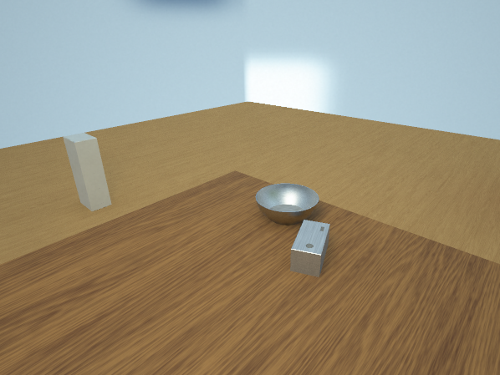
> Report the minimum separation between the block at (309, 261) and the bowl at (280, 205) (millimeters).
Approx. 20 millimetres
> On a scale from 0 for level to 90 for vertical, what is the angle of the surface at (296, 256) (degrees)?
Approx. 90°
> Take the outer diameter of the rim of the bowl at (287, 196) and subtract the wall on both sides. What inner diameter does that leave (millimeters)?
Approx. 103 millimetres
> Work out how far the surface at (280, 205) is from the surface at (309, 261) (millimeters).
Approx. 182 millimetres
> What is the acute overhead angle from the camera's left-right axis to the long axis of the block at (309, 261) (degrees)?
Approx. 68°
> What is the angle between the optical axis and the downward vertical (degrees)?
Approx. 65°
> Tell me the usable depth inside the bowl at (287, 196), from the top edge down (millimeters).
Approx. 33 millimetres
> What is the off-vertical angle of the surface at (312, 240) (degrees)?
Approx. 88°
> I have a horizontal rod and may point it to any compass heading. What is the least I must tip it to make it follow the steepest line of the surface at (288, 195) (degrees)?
Approx. 56°
